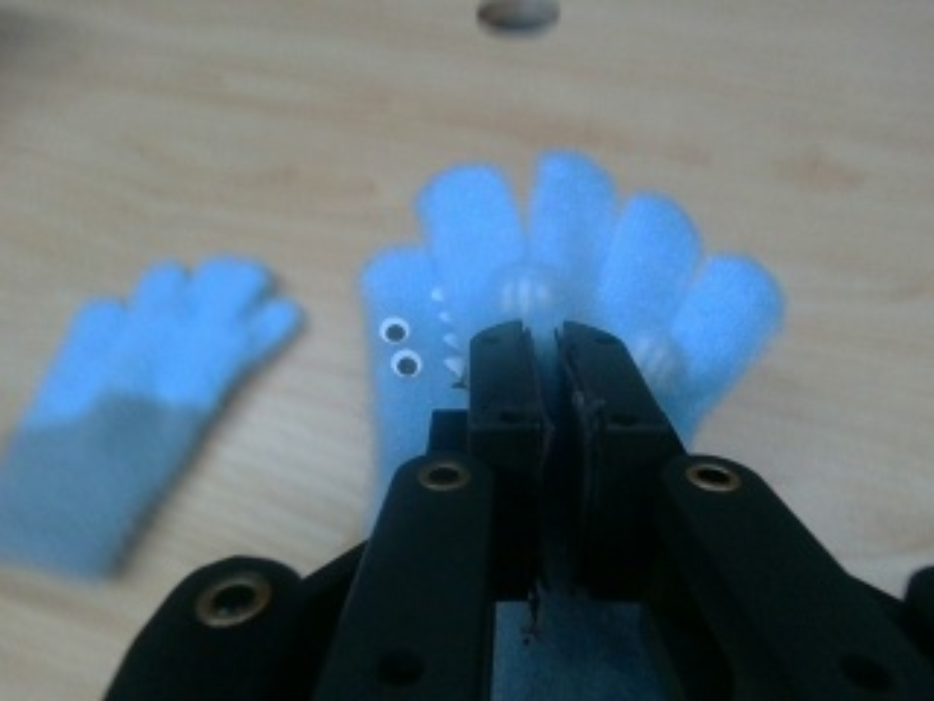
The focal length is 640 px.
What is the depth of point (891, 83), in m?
0.326
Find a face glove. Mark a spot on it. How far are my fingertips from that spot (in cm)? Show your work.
Where the fingertips would meet: at (527, 386), depth ≈ 11.2 cm
Face glove: at (159, 354), depth ≈ 23.1 cm
Forward = object depth - fingertip depth = 23.1 - 11.2 = 11.9 cm
Right of the fingertips ≈ -12.5 cm
Down from the fingertips ≈ -0.5 cm
Total distance = sqrt(forward^2 + right^2 + down^2) = sqrt(11.9^2 + (-12.5)^2 + (-0.5)^2) = 17.3 cm
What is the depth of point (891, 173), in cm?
28.8
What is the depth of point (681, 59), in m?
0.345
